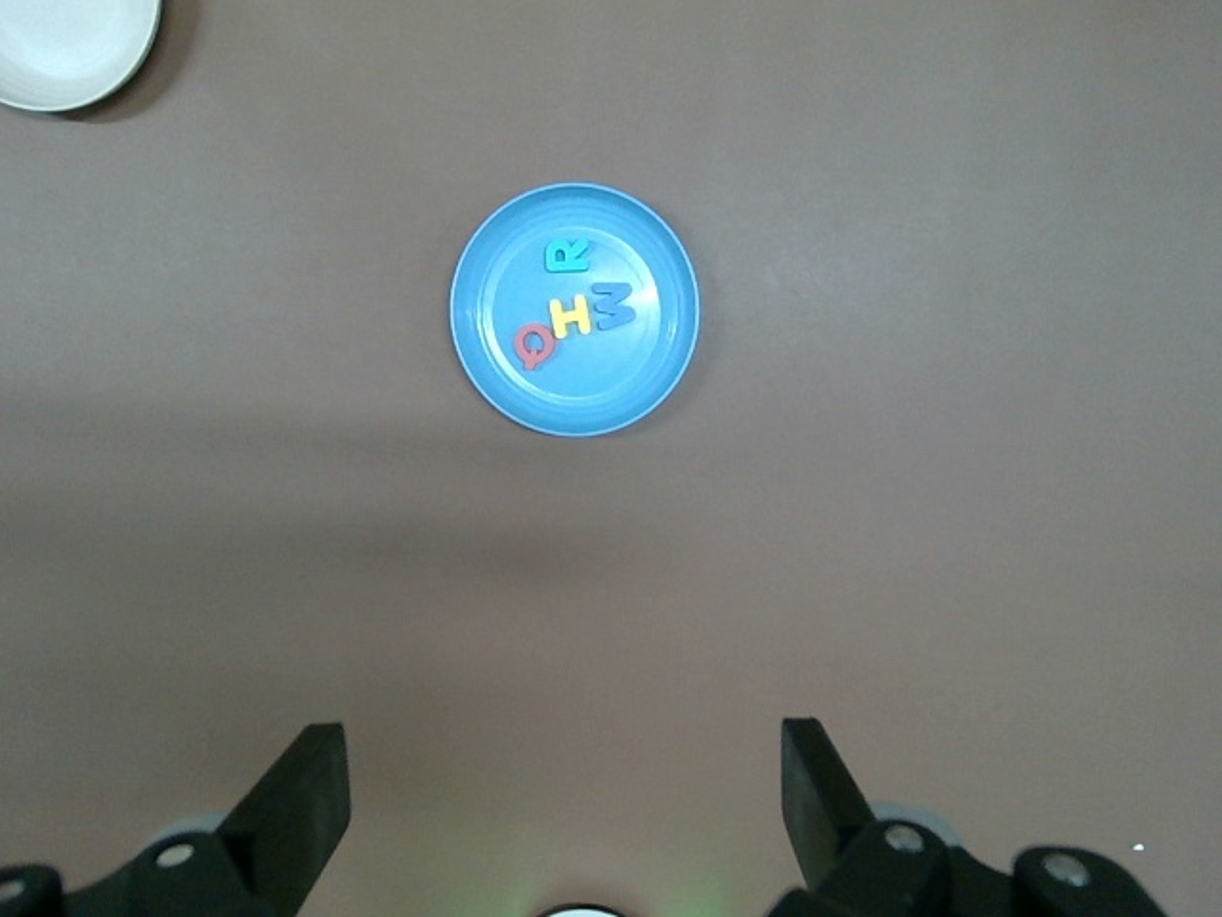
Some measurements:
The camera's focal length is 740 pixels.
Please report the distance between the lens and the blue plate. Somewhere near 61.4cm.
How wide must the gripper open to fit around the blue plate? It's about 20.0cm across.
